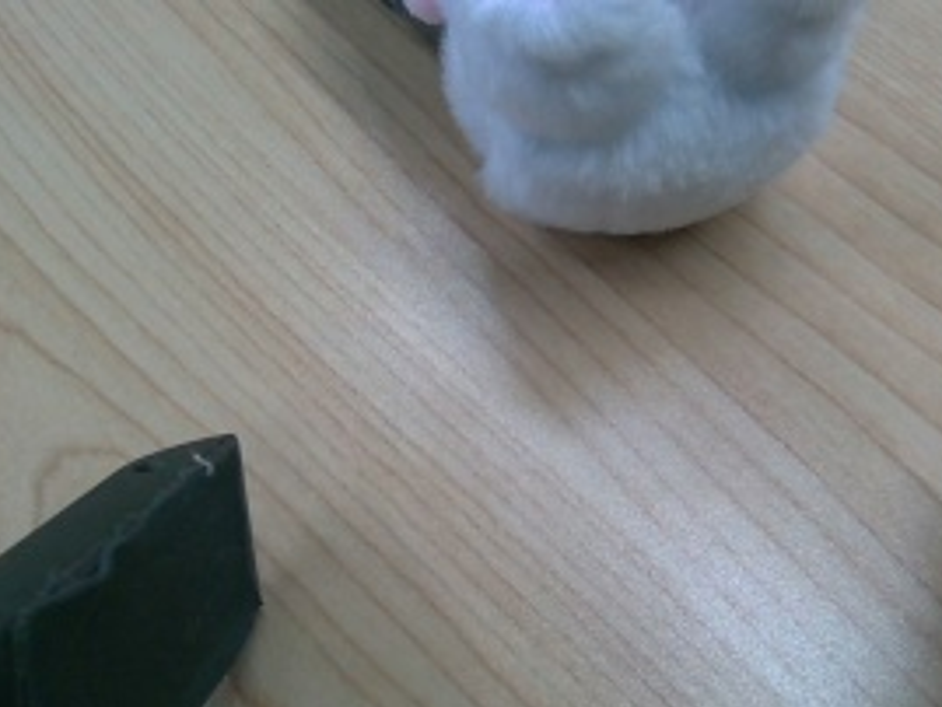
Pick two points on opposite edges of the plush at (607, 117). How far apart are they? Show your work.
Physical span ~ 4.6 cm
Edges: (456, 117), (828, 117)
Span in the image = 828 - 456 = 372 px
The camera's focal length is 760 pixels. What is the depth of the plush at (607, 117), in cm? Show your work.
Distance = focal length * physical span / span in the image = 760 * 4.6 / 372 = 9.4 cm
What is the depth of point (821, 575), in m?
0.10
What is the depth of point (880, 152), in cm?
13.0
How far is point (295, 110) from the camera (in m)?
0.14
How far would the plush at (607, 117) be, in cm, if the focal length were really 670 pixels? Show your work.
Distance = focal length * physical span / span in the image = 670 * 4.6 / 372 = 8.3 cm
